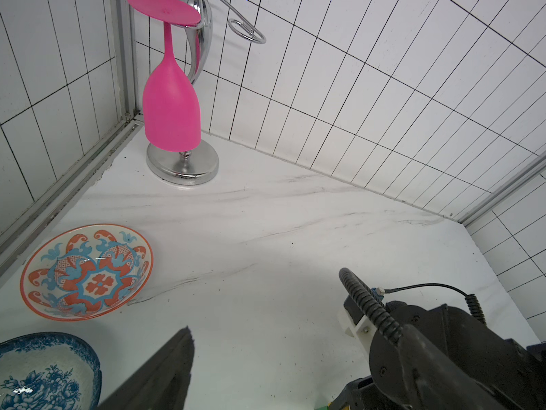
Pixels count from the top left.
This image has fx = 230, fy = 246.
Tell me the distance from the viewpoint to the spot at (523, 20). (in inches) A rough figure will do. -> Roughly 18 inches
How far from the camera would you say the spot at (39, 52) is? (in inches) A rough figure will do. -> Roughly 14 inches
Would you say the spot at (541, 171) or the spot at (263, 212) is farther from the camera? -> The spot at (541, 171)
How much more distant than the spot at (170, 57) is the spot at (131, 154)? (in inches) A rough figure will do. -> Roughly 7 inches
what depth is the spot at (296, 333) at
(in inches) A rough figure will do. -> Roughly 15 inches
In the actual world, the spot at (296, 333) is how far from the spot at (39, 52)? (in inches) A rough figure will do. -> Roughly 22 inches
